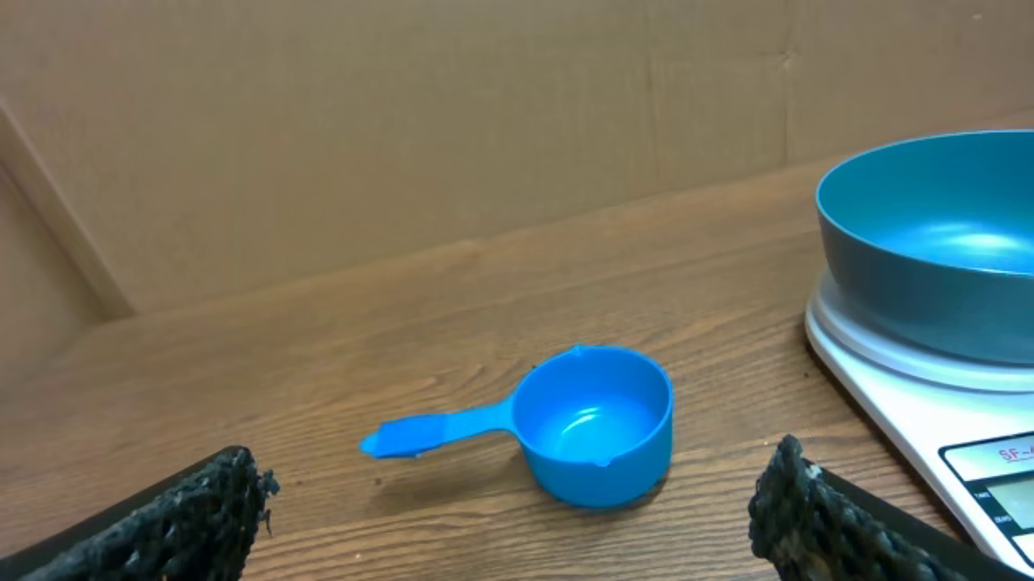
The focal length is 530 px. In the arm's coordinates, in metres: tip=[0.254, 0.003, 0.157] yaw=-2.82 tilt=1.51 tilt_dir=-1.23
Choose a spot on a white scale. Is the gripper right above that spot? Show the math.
White scale: at (954, 422)
Going straight down, the gripper lands: below the picture
Error right in the picture: about 0.182 m
Error up in the picture: about 0.119 m
Picture right, in the arm's axes = (cos(yaw), sin(yaw)) = (cos(-2.82), sin(-2.82)) = (-0.949, -0.316)
Picture up, in the arm's axes = (-sin(yaw), cos(yaw)) = (0.316, -0.949)
Move = error right * picture right + error up * picture up = 0.182 * (-0.949, -0.316) + 0.119 * (0.316, -0.949) = (-0.135, -0.170) m
New position = tip + move = (0.254, 0.003) + (-0.135, -0.170) = (0.119, -0.167) m
Length of the move = sqrt((-0.135)^2 + (-0.170)^2) = 0.217 m
Lined up (within 0.02 m)? 0.217 >= 0.02, so no
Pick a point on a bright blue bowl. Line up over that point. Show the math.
Bright blue bowl: at (945, 228)
Going straight down, the gripper lands: below the picture
Error right in the picture: about 0.255 m
Error up in the picture: about 0.244 m
Picture right, in the arm's axes = (cos(yaw), sin(yaw)) = (cos(-2.82), sin(-2.82)) = (-0.949, -0.316)
Picture up, in the arm's axes = (-sin(yaw), cos(yaw)) = (0.316, -0.949)
Move = error right * picture right + error up * picture up = 0.255 * (-0.949, -0.316) + 0.244 * (0.316, -0.949) = (-0.165, -0.312) m
New position = tip + move = (0.254, 0.003) + (-0.165, -0.312) = (0.089, -0.309) m
Length of the move = sqrt((-0.165)^2 + (-0.312)^2) = 0.353 m
Lined up to begin with (within 0.02 m)? 0.353 >= 0.02, so no
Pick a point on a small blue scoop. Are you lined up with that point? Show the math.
Small blue scoop: at (574, 426)
Going straight down, the gripper lands: below the picture
Error right in the picture: about 0.001 m
Error up in the picture: about 0.170 m
Picture right, in the arm's axes = (cos(yaw), sin(yaw)) = (cos(-2.82), sin(-2.82)) = (-0.949, -0.316)
Picture up, in the arm's axes = (-sin(yaw), cos(yaw)) = (0.316, -0.949)
Move = error right * picture right + error up * picture up = 0.001 * (-0.949, -0.316) + 0.170 * (0.316, -0.949) = (0.053, -0.162) m
New position = tip + move = (0.254, 0.003) + (0.053, -0.162) = (0.307, -0.159) m
Length of the move = sqrt(0.053^2 + (-0.162)^2) = 0.170 m
Lined up (within 0.02 m)? 0.170 >= 0.02, so no
